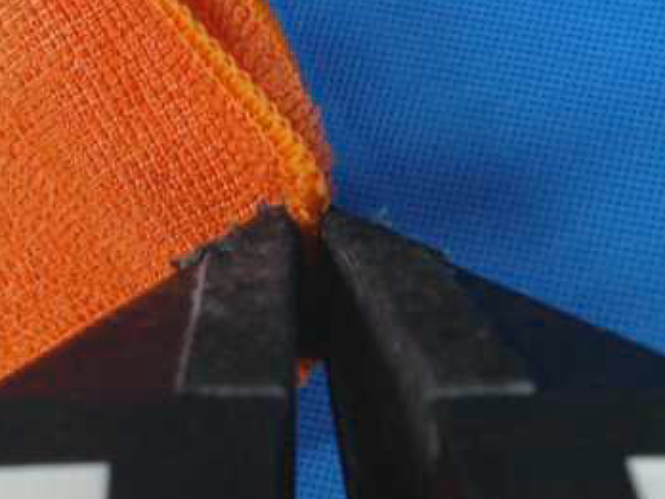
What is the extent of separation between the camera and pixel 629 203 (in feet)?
0.57

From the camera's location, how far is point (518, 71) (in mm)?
176

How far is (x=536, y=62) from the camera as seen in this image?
0.18 metres

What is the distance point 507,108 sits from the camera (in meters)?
0.17
